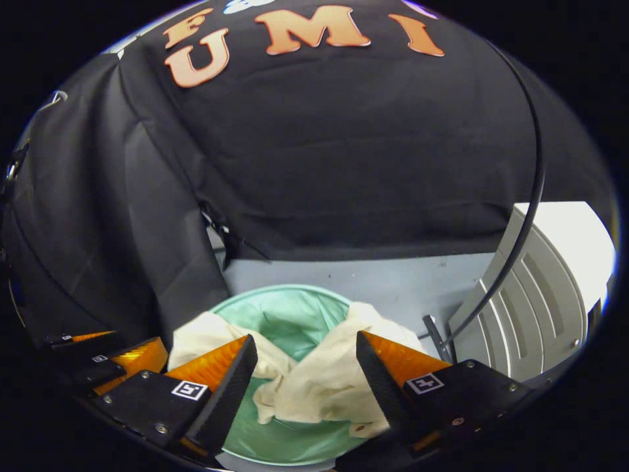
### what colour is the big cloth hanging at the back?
The cloth at the back is black.

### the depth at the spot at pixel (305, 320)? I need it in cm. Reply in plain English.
40.7 centimeters, roughly.

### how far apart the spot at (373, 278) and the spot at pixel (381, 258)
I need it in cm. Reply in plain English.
Just about 15.4 centimeters.

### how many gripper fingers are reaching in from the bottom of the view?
There are two gripper fingers.

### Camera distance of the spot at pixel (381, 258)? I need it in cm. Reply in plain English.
I'd estimate 114.2 centimeters.

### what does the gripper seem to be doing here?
It seems to be handling a cream cloth at a round green container, either putting it in or taking it out.

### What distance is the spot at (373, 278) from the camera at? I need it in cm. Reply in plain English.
Estimated at 106.1 centimeters.

